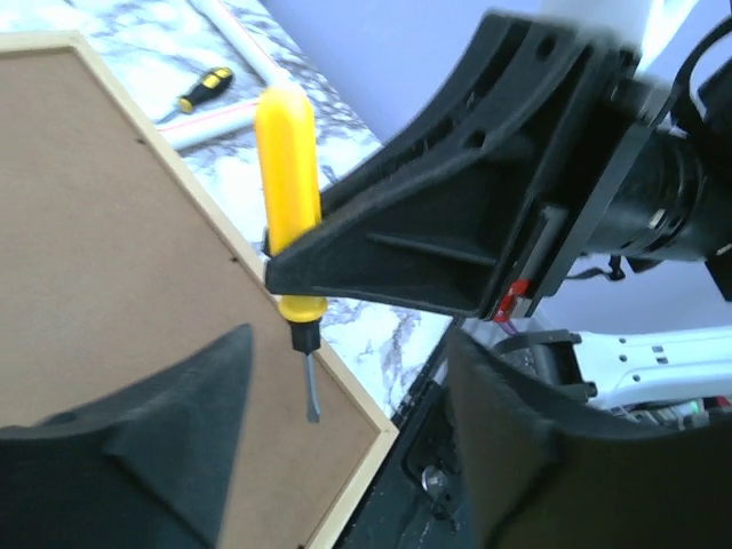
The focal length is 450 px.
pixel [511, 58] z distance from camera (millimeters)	155
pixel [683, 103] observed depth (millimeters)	174
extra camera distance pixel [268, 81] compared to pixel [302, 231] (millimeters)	389
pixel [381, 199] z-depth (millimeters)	145
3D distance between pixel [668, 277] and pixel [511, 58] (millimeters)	585
